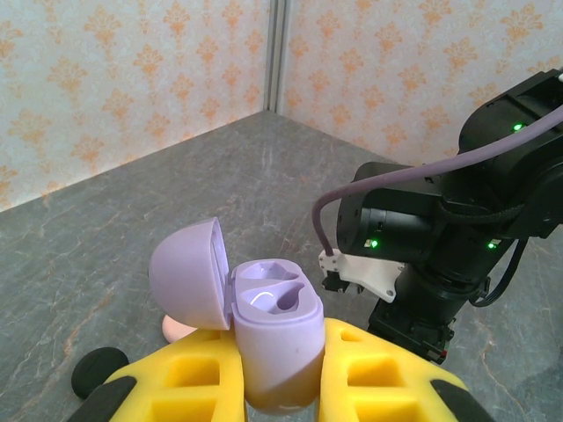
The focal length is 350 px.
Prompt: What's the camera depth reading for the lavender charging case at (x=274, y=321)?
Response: 68 mm

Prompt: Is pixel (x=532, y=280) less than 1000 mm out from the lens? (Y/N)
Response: Y

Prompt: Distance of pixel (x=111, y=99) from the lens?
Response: 592 mm

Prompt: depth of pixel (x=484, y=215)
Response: 222 mm

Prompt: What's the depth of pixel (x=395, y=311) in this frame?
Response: 306 mm

